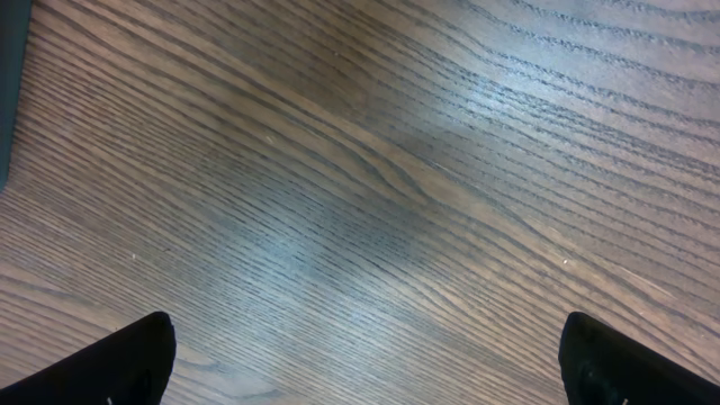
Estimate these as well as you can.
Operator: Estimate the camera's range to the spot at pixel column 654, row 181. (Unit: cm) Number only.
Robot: 15.6
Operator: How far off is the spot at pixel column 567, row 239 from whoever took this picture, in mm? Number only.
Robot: 169
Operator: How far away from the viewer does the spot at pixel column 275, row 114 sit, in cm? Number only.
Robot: 15.9
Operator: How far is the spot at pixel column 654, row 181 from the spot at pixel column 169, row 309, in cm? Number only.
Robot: 24.7
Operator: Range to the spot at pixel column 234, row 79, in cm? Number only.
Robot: 15.5
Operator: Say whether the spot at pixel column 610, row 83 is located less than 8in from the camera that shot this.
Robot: yes
